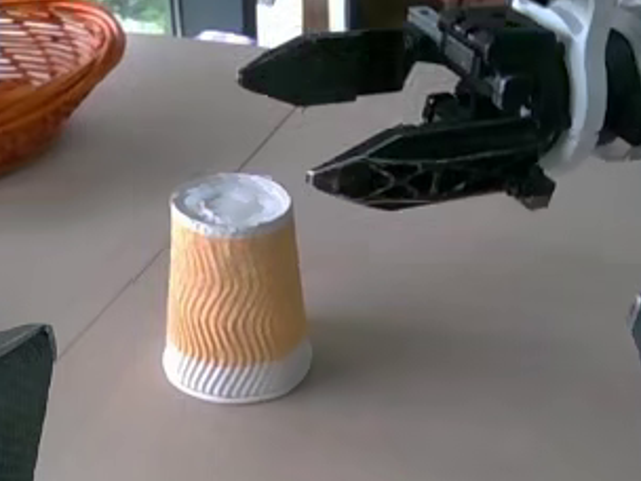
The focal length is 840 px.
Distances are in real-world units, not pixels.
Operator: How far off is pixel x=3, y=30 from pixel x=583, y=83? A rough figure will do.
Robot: Approximately 524 millimetres.
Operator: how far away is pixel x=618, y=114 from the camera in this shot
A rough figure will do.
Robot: It's about 316 millimetres away.
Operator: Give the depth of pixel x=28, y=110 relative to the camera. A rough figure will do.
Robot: Around 544 millimetres.
